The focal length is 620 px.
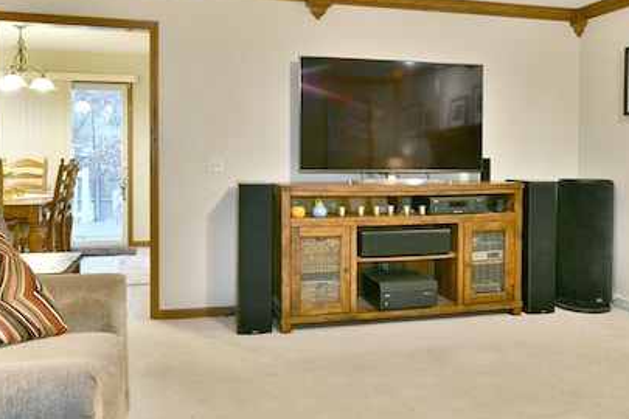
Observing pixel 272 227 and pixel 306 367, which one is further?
pixel 272 227

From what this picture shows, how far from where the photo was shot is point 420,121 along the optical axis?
442cm

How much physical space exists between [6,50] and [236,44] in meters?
4.26

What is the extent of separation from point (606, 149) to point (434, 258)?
1.72 m

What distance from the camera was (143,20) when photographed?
421cm

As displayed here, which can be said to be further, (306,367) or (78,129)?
(78,129)

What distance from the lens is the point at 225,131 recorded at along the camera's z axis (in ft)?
14.4

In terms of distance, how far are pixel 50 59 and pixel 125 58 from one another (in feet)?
2.80

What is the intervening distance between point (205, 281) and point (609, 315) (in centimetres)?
289

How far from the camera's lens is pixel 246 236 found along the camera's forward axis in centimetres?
396

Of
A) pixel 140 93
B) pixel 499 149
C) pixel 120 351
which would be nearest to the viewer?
pixel 120 351

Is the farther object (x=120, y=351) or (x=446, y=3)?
(x=446, y=3)

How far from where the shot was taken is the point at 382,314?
164 inches

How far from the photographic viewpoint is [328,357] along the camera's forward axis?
3.53 metres

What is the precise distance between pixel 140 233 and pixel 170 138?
12.7 ft

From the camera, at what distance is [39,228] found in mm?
5730

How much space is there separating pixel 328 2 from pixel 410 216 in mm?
1636

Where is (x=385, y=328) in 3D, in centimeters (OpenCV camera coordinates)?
(48, 78, 412)

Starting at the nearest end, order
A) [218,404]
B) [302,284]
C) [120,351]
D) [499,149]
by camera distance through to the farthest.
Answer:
[120,351]
[218,404]
[302,284]
[499,149]

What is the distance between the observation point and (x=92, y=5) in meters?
4.15

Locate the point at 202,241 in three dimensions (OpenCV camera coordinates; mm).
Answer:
(-776, 219, 4414)

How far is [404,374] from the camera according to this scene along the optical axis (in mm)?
3215

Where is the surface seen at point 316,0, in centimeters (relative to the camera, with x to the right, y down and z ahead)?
(1, -148, 436)
